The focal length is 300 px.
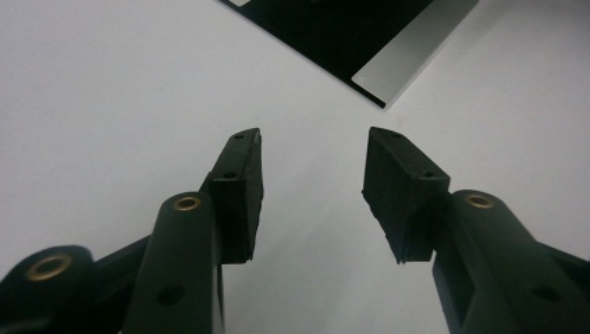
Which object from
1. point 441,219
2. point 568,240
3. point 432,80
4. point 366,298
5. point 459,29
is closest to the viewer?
point 441,219

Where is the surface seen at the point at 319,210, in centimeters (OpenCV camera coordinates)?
(1.3, 2.3, 15.8)

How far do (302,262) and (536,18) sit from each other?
0.295 meters

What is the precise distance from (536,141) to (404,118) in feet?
0.294

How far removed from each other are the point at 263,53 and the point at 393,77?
0.091m

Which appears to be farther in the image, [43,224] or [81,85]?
[81,85]

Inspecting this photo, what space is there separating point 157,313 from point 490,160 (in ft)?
0.656

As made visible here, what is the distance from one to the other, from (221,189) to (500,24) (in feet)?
0.951

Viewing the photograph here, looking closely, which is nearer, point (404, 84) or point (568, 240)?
point (568, 240)

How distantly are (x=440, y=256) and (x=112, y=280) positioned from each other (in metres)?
0.078

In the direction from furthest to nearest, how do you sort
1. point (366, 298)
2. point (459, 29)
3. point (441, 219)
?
point (459, 29) > point (366, 298) > point (441, 219)

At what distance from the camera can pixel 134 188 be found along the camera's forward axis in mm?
153

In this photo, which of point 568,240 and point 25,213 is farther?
point 568,240

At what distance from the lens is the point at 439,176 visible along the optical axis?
7.8cm

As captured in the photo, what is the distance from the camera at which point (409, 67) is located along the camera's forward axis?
216 mm

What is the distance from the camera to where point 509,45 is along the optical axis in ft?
0.794

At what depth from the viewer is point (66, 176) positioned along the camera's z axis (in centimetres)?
15.3

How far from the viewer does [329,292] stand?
14.0 cm

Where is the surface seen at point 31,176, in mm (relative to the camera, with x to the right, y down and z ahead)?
(-133, 4, 151)

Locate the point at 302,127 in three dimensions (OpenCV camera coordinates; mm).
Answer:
(4, -24, 182)

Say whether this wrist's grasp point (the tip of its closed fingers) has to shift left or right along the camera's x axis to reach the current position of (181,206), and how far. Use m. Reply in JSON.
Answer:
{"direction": "left", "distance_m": 0.034}

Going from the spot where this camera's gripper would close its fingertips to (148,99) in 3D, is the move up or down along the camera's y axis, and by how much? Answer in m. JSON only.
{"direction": "up", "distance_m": 0.036}

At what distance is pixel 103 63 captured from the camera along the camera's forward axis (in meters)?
0.191

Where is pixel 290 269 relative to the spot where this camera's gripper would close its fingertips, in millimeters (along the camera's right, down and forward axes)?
(-7, 53, 35)

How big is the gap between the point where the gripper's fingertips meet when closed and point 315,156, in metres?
0.066

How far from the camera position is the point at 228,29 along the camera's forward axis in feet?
0.710

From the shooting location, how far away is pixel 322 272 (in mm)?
144
